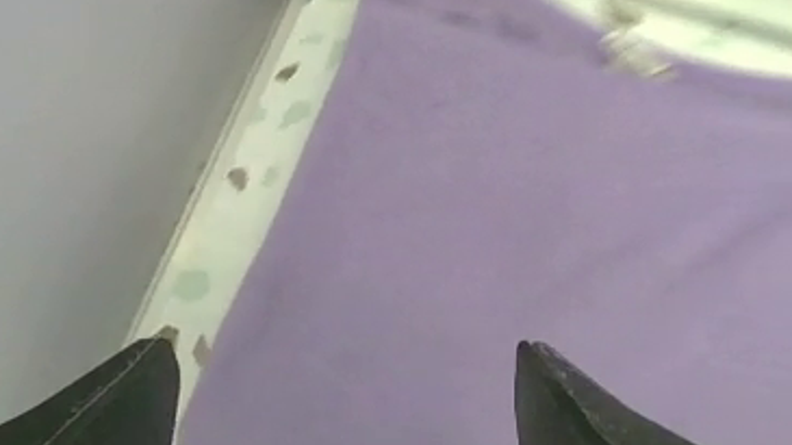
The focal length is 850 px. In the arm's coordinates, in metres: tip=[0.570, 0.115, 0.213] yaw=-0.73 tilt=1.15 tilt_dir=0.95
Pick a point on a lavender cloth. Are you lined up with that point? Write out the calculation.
Lavender cloth: pixel (730, 239)
Spot straight below the gripper: (470, 422)
Error right in the picture ~ 0.104 m
Error up in the picture ~ 0.067 m
Picture right, in the arm's axes = (cos(yaw), sin(yaw)) = (cos(-0.73), sin(-0.73)) = (0.745, -0.667)
Picture up, in the arm's axes = (-sin(yaw), cos(yaw)) = (0.667, 0.745)
Move = error right * picture right + error up * picture up = 0.104 * (0.745, -0.667) + 0.067 * (0.667, 0.745) = (0.122, -0.019) m
Goal = tip + move = (0.570, 0.115) + (0.122, -0.019) = (0.692, 0.096) m
Distance to move = sqrt(0.122**2 + (-0.019)**2) = 0.123 m
Lined up (within 0.02 m)? 0.123 >= 0.02, so no
